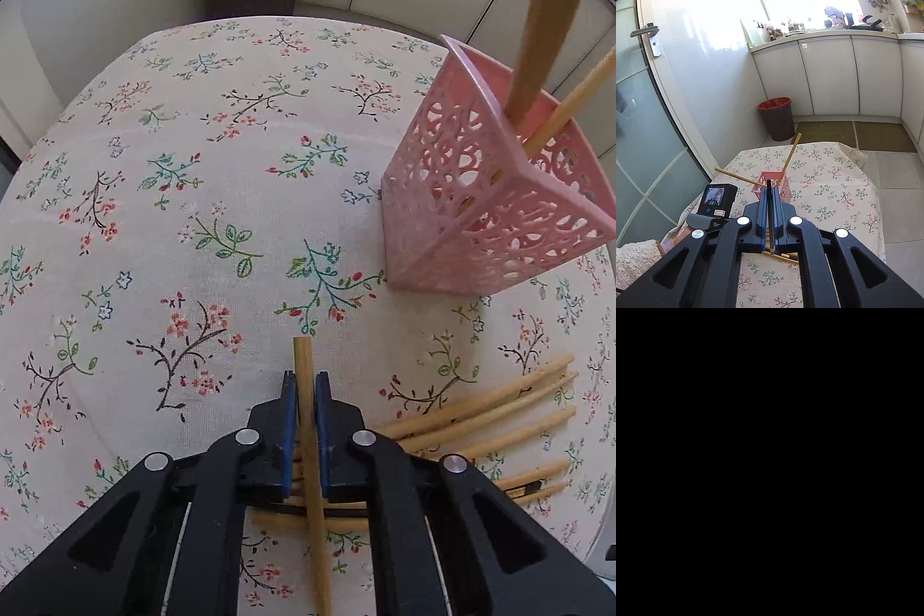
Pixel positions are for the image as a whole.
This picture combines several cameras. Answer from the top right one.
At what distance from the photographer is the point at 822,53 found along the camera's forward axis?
826 mm

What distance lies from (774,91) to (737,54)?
46.0cm

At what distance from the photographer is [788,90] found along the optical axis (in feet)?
3.744

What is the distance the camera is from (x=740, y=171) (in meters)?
0.594

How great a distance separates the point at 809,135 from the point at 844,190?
0.793 m

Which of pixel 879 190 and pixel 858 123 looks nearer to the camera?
pixel 879 190

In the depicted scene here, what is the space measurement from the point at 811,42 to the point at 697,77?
2.655 feet

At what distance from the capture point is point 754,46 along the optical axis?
0.978m

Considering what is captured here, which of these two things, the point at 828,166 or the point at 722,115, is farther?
the point at 722,115

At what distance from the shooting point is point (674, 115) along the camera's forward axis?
1.438 feet

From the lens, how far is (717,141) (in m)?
0.799

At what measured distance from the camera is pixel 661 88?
0.369 m

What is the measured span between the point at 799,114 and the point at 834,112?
31.3 centimetres

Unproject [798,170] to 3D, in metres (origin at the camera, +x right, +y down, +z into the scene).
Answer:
(0.099, 0.059, 0.502)

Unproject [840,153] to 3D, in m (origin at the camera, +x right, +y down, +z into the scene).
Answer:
(0.258, -0.003, 0.493)

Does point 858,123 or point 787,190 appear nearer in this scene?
point 787,190

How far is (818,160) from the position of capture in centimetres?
50.9

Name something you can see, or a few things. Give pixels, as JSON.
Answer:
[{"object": "holder", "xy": [774, 181]}, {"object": "thin dark stick", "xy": [771, 218]}, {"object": "fleecy sleeve", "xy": [618, 258]}]
